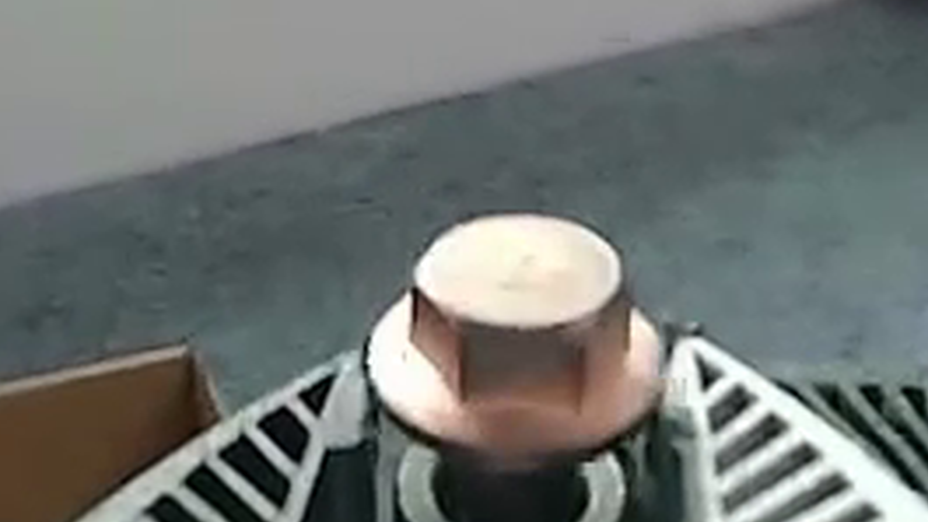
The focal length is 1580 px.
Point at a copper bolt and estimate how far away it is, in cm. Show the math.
Location: (520, 355)
Opposite edges: (390, 406), (625, 289)
Apparent size = sqrt((625 - 390)^2 + (406 - 289)^2) = 263 px
Physical size: about 1.9 cm
Depth = focal length * physical size / apparent size = 1580 * 1.9 / 263 = 11.4 cm
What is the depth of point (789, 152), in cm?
57.7
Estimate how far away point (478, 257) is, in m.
0.117
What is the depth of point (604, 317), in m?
0.112
